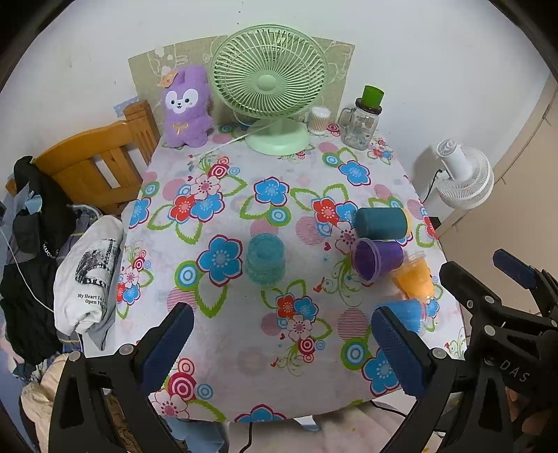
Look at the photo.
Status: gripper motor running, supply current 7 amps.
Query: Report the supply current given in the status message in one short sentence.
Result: The supply current is 7 amps.
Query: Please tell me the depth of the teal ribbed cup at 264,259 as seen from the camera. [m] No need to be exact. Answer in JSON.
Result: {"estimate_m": 0.29}
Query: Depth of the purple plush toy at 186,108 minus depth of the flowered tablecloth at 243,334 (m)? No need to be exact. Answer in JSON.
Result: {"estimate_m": 0.10}
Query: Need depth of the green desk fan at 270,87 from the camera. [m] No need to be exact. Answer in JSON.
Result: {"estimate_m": 0.30}
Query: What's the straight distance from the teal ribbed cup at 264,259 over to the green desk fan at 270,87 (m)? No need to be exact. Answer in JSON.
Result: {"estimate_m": 0.29}
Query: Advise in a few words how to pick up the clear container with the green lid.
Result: Grip its body, not the lid
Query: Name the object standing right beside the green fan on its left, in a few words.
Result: A purple plush toy
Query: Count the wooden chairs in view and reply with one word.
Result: One
